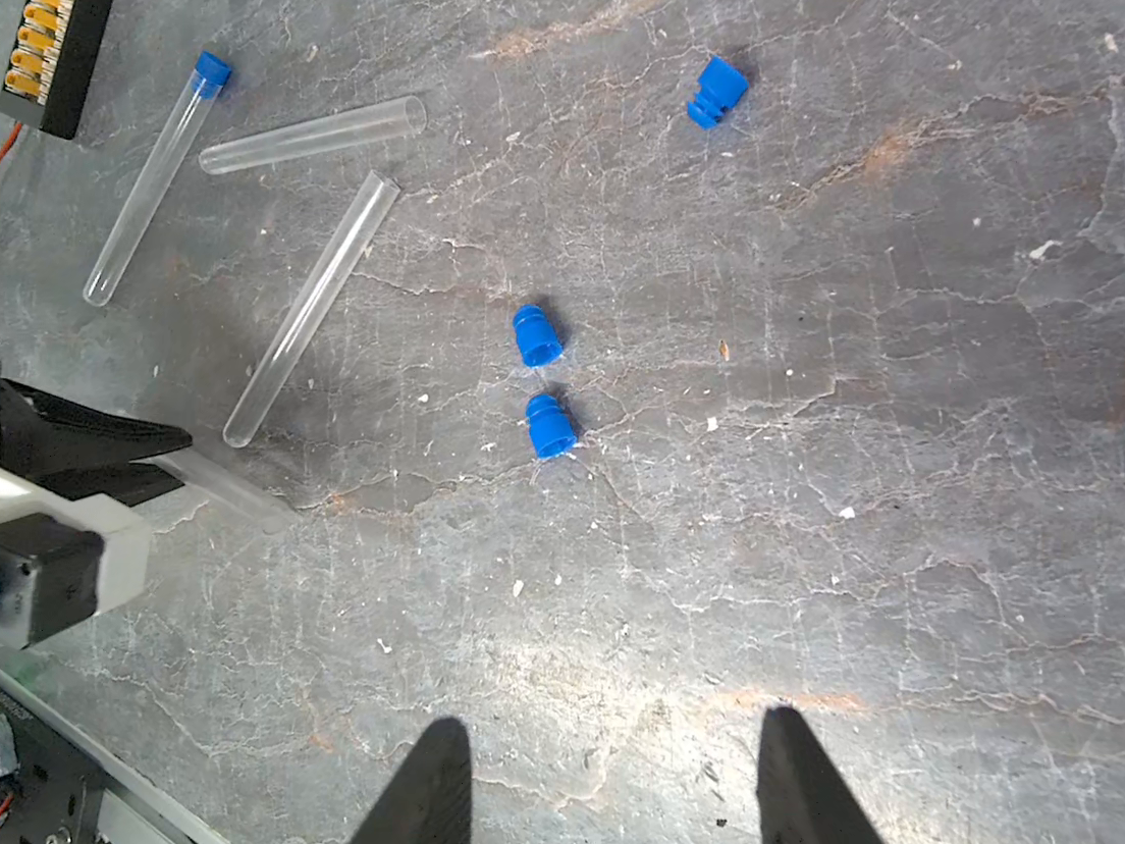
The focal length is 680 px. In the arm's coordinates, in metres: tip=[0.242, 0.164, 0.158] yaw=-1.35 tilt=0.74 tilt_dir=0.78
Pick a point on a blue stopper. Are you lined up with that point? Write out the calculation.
Blue stopper: at (211, 68)
Where the gripper would land, going straight down: (802, 609)
Offset right in the picture ≈ -0.307 m
Offset up in the picture ≈ 0.249 m
Picture right, in the arm's axes = (cos(yaw), sin(yaw)) = (cos(-1.35), sin(-1.35)) = (0.219, -0.976)
Picture up, in the arm's axes = (-sin(yaw), cos(yaw)) = (0.976, 0.219)
Move = offset right × picture right + offset up × picture up = -0.307 × (0.219, -0.976) + 0.249 × (0.976, 0.219) = (0.176, 0.354) m
New position = tip + move = (0.242, 0.164) + (0.176, 0.354) = (0.418, 0.518) m
Length of the move = √(0.176² + 0.354²) = 0.395 m
Lined up (within 0.02 m)? 0.395 ≥ 0.02, so no
